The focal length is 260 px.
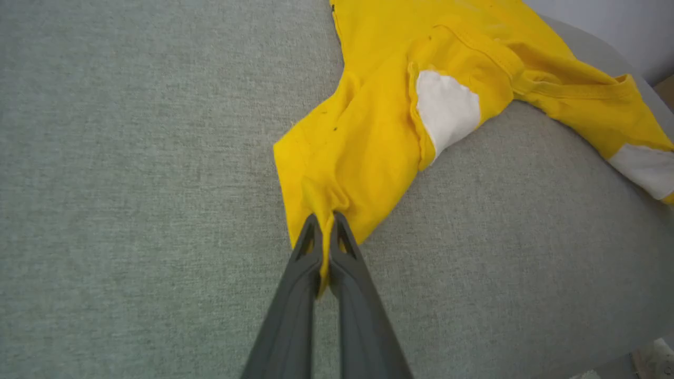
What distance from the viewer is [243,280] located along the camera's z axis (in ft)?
0.411

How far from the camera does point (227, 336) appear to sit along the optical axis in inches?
4.60

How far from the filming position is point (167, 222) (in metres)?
0.125

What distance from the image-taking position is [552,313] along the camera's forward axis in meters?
0.169

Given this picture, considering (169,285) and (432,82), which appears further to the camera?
(432,82)

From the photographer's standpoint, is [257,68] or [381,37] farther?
[381,37]

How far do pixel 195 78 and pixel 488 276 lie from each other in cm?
21.8

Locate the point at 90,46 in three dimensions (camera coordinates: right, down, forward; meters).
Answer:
(-0.148, -0.082, 0.149)

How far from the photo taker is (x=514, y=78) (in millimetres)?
208

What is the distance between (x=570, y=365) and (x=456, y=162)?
156mm

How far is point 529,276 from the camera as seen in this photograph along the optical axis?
0.562ft

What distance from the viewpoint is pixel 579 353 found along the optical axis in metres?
0.170

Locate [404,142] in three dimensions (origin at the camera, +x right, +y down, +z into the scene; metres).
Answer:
(0.039, -0.022, 0.148)

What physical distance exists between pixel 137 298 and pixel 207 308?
0.030 m

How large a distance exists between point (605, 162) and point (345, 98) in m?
0.257

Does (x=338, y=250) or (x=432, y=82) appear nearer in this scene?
(x=338, y=250)

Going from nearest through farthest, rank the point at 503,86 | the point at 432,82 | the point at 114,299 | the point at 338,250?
the point at 338,250 < the point at 114,299 < the point at 432,82 < the point at 503,86

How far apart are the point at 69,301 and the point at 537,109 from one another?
0.338 meters

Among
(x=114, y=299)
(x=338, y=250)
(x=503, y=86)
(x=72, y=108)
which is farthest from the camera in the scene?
(x=503, y=86)

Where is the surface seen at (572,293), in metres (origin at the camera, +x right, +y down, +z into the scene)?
(0.167, 0.079, 0.178)

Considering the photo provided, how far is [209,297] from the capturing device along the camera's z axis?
120 millimetres

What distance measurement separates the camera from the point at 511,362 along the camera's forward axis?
152 millimetres

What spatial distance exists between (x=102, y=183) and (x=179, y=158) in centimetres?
3.6
